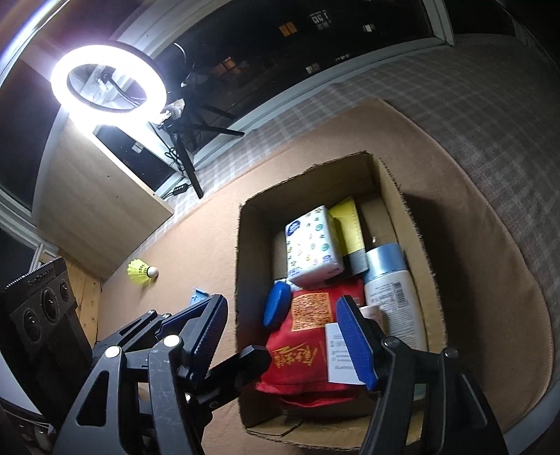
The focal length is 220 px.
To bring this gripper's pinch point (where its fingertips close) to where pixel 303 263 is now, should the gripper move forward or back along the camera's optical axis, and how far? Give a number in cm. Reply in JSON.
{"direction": "forward", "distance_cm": 7.4}

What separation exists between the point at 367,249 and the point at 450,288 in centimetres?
9.9

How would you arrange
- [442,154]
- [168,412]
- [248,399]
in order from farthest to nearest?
1. [442,154]
2. [248,399]
3. [168,412]

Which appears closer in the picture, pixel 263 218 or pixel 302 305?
pixel 302 305

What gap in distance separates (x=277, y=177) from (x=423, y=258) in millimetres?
266

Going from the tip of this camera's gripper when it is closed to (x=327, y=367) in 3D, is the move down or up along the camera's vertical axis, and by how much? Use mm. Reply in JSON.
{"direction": "down", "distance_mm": 61}

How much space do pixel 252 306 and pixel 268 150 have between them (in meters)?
0.305

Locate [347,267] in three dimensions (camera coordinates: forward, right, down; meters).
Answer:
(0.198, 0.063, 0.023)

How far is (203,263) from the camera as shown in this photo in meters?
0.358

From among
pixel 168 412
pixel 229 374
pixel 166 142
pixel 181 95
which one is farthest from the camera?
pixel 166 142

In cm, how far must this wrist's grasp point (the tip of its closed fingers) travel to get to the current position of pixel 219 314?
4.4

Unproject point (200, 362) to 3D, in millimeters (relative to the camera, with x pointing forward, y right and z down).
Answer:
(70, -31, 46)

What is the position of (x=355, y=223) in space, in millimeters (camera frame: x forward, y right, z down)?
(216, 79, -20)

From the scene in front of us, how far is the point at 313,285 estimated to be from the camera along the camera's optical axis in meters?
0.206

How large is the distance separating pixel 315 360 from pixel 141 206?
1.778 feet

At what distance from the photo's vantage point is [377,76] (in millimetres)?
335

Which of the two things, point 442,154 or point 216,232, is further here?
point 216,232

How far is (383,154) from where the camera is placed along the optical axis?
253 mm

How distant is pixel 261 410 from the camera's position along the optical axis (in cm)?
16.7

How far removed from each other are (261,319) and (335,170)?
0.178 meters

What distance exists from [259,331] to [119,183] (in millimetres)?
493

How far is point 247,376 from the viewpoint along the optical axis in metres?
0.092

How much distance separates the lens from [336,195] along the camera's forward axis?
24.5 centimetres

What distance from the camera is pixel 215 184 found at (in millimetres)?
453

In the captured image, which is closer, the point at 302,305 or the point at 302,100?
the point at 302,305

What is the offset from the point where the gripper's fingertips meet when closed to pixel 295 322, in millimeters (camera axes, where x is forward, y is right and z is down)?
(49, 12, 33)

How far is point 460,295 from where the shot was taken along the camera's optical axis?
14.7 cm
